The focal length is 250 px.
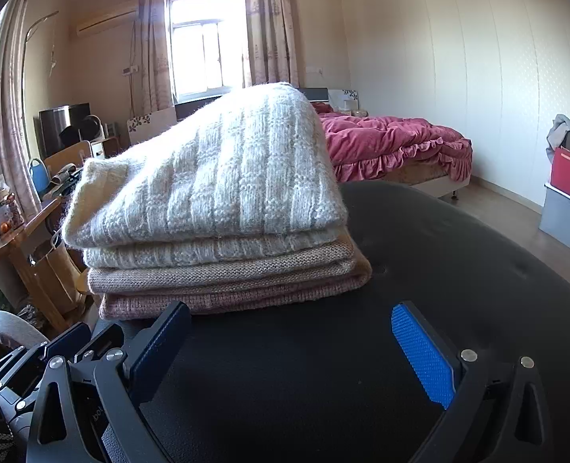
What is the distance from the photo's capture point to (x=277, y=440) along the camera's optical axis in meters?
0.105

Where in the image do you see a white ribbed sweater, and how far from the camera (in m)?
(222, 174), 0.162 m

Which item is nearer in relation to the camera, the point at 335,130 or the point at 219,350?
the point at 219,350

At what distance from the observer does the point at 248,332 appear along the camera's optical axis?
185 mm

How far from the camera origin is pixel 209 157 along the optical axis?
0.556 feet

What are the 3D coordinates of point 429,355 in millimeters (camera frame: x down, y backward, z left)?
(44, -67, -51)

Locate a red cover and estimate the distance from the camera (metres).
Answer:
(393, 147), 0.933 metres

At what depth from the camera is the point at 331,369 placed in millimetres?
148

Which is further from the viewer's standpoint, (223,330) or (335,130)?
(335,130)

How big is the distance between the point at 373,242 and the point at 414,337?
206 mm

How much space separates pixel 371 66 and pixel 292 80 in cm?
107.9

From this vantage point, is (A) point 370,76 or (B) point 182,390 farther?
(A) point 370,76

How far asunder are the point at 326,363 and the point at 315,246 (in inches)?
3.36

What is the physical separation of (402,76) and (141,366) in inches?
124.02

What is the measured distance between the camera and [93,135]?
1446mm

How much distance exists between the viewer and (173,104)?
84.35 inches

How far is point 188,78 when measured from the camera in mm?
2216

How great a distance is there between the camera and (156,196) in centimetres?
15.9

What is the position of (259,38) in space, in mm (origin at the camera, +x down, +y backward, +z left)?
(-2246, -2179, 305)
